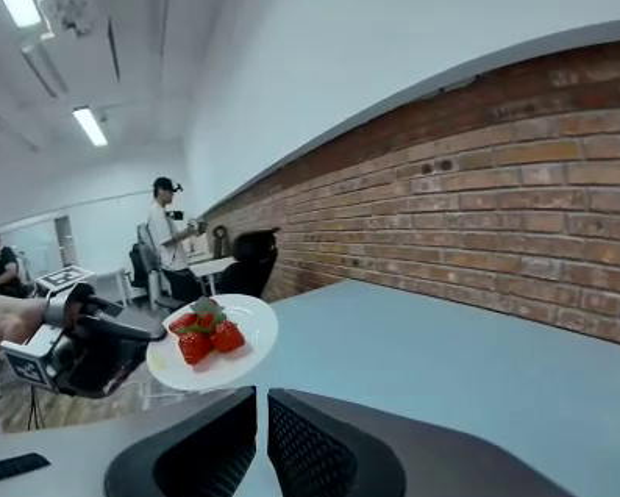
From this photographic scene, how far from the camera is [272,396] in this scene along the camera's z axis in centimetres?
9.0

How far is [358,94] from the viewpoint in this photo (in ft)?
2.48

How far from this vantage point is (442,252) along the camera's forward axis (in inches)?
29.89

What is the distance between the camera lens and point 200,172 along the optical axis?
2888 mm

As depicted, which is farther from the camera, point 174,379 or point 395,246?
point 395,246

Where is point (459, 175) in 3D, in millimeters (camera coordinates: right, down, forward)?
(456, -221, 676)

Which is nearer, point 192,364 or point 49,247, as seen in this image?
point 192,364

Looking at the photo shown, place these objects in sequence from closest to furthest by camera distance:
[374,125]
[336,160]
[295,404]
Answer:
[295,404] < [374,125] < [336,160]

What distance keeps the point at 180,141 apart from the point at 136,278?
265.9cm

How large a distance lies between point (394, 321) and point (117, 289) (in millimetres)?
4394

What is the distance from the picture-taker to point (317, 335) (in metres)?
0.64

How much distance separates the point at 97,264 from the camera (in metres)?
3.05

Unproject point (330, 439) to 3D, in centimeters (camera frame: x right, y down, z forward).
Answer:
(0.9, 6.2, 6.4)

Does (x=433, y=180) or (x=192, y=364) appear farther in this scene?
(x=433, y=180)

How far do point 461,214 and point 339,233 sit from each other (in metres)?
0.58

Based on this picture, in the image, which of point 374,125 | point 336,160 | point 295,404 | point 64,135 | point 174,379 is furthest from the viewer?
point 64,135

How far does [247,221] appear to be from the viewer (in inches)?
85.27

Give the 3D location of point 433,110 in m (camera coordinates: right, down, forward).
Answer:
(0.404, -0.439, 0.693)

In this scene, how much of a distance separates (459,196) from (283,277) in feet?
4.22

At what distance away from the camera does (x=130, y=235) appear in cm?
337.0

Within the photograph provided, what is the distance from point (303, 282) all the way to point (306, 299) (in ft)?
1.90

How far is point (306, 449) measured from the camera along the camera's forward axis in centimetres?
7.0

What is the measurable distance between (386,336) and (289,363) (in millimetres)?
260
